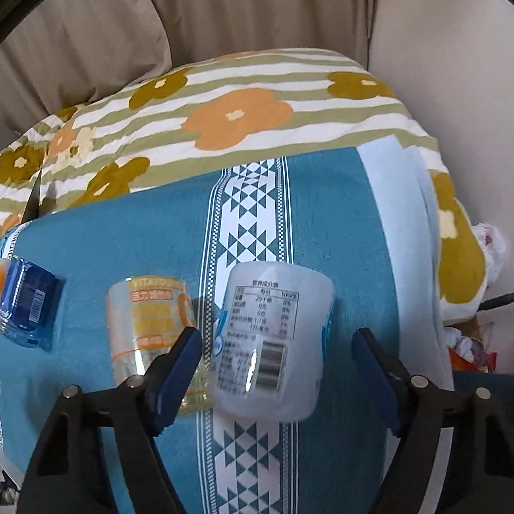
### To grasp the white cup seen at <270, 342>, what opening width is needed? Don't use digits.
two inches

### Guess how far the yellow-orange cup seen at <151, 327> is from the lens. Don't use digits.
four inches

